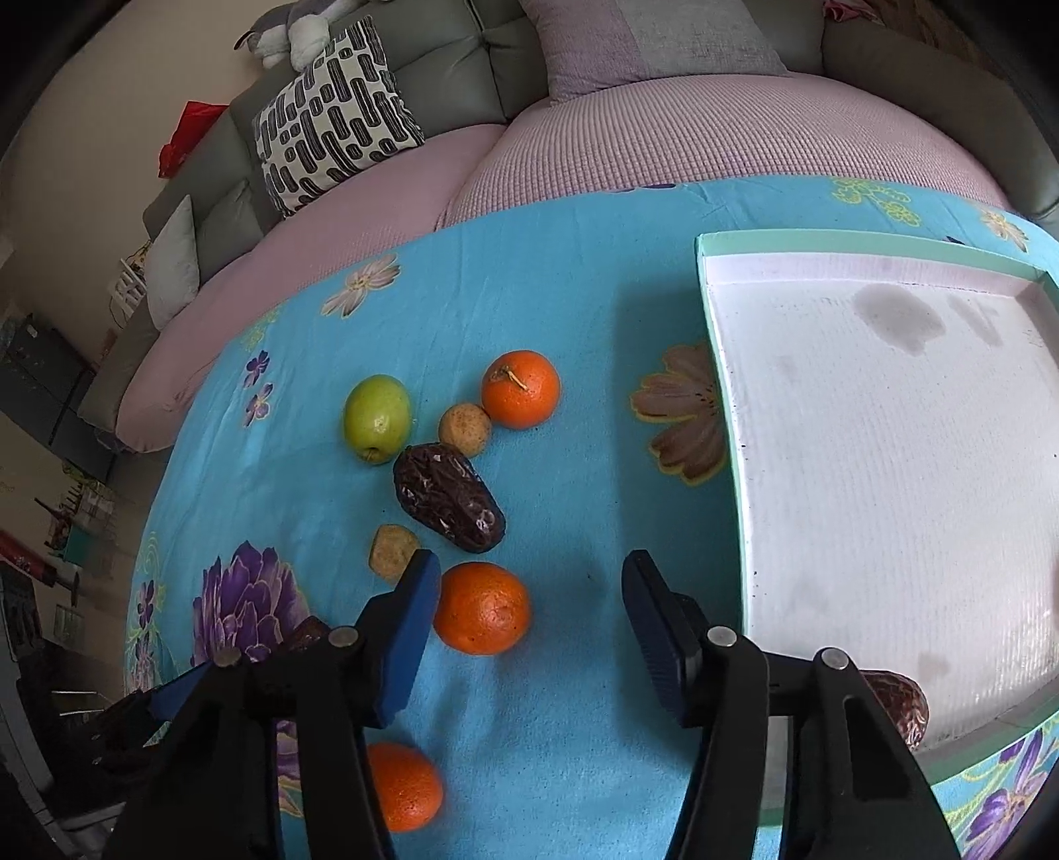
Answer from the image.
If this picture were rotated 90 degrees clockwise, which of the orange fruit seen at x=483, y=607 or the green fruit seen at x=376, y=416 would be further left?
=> The orange fruit
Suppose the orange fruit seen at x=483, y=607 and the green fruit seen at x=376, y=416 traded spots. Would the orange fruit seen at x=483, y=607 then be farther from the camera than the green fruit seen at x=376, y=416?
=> Yes
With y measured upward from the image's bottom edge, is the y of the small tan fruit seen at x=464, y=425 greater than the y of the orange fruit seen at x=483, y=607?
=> Yes
